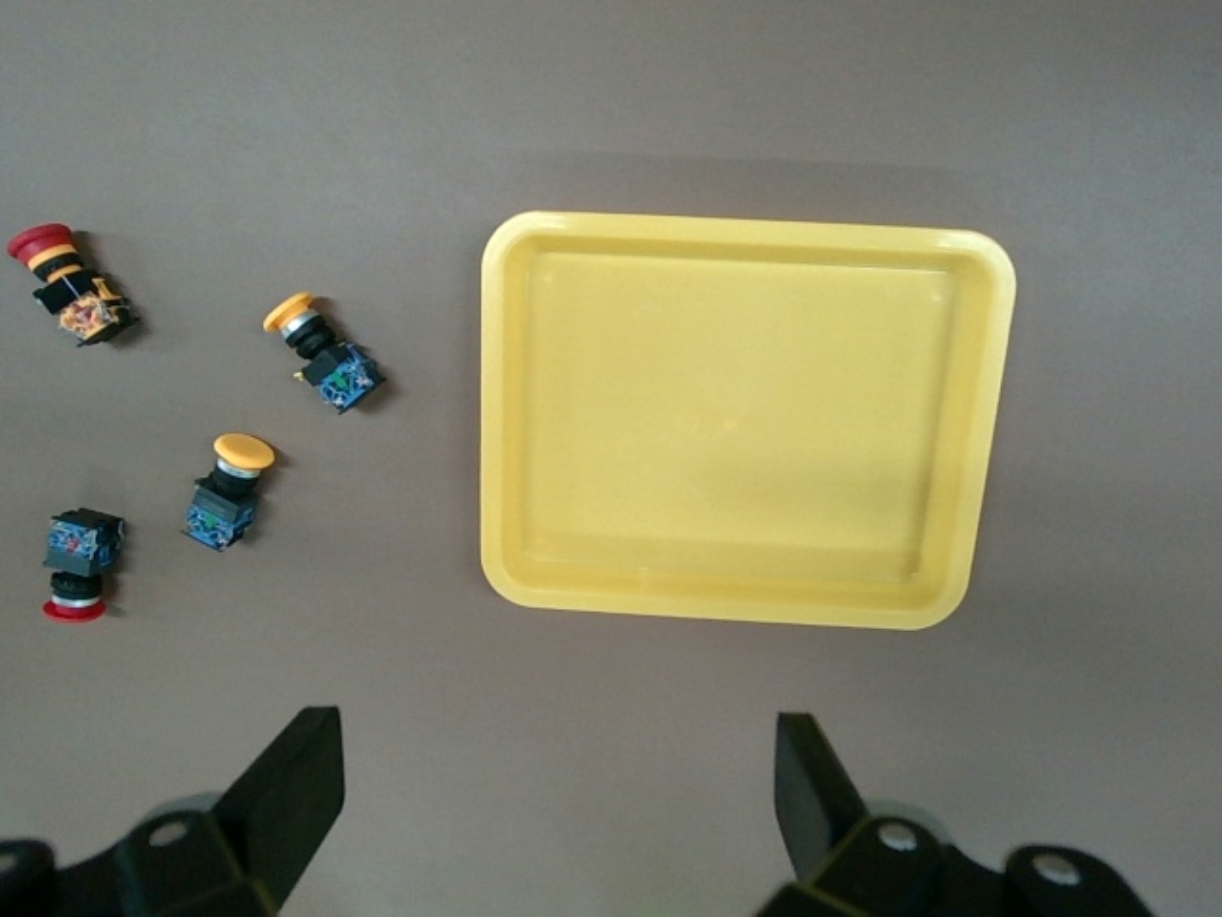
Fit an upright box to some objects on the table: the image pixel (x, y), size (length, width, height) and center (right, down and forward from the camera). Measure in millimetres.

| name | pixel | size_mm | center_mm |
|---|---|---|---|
| small toy figure | [344, 375] | [77, 40, 34] | [-190, -71, 497] |
| yellow plastic tray | [686, 417] | [327, 261, 27] | [81, -21, 493] |
| small toy figure | [224, 505] | [78, 40, 32] | [-268, 22, 523] |
| small toy figure | [83, 543] | [87, 43, 32] | [-385, 76, 542] |

